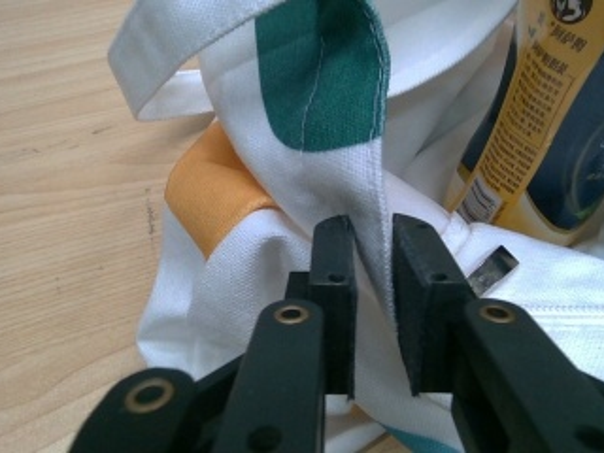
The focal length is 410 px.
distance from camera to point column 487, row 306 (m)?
~0.07 m
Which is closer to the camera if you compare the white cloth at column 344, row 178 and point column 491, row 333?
point column 491, row 333
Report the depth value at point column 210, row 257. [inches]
~4 in
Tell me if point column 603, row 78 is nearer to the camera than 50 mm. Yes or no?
no
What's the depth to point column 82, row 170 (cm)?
~22 cm
